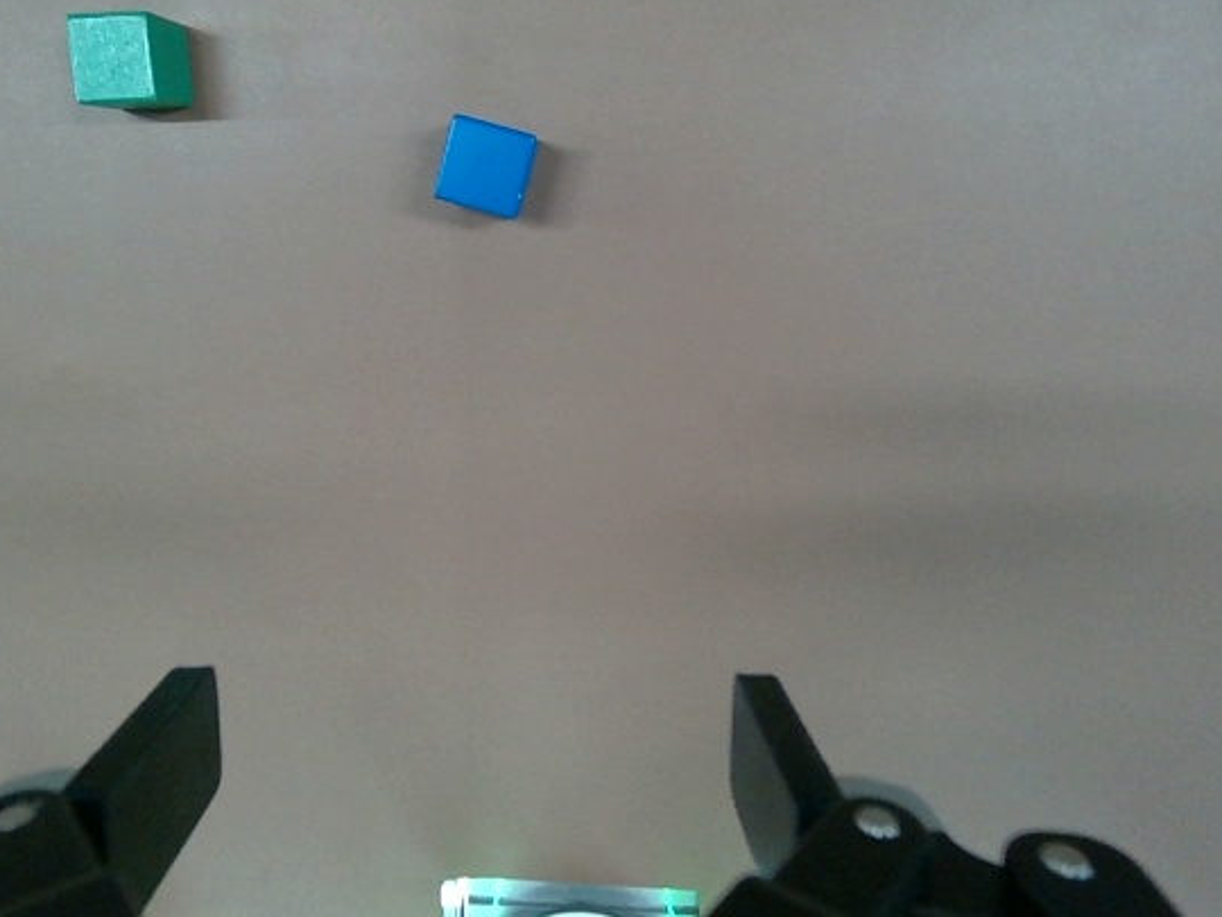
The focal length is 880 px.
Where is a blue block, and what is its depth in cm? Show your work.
Location: (487, 159)
Edges: (475, 210), (496, 124)
Apparent size = sqrt((496 - 475)^2 + (210 - 124)^2) = 89 px
Actual size ≈ 4.8 cm
Distance from the camera = focal length * actual size / apparent size = 880 * 4.8 / 89 = 47.5 cm
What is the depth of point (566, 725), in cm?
63.4
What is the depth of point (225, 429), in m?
0.60
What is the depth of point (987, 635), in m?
0.60
